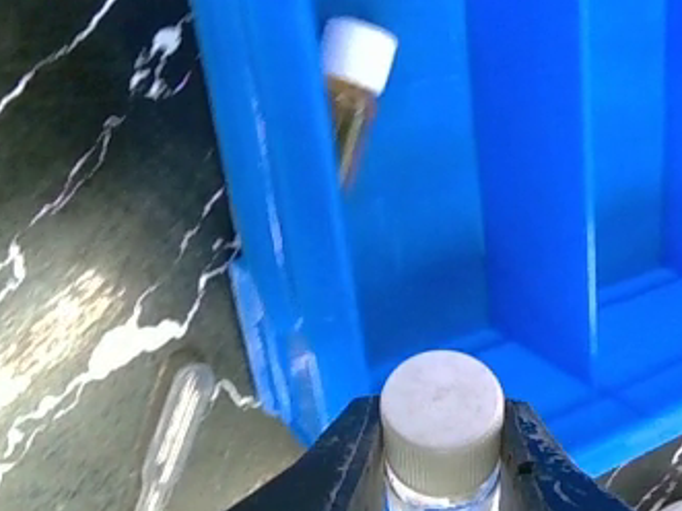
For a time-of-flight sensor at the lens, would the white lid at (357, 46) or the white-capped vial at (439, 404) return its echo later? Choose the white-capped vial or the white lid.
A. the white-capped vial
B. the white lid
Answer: B
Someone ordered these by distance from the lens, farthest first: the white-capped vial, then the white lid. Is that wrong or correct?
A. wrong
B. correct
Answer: A
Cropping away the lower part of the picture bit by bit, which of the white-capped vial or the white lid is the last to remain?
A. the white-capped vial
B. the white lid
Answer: B
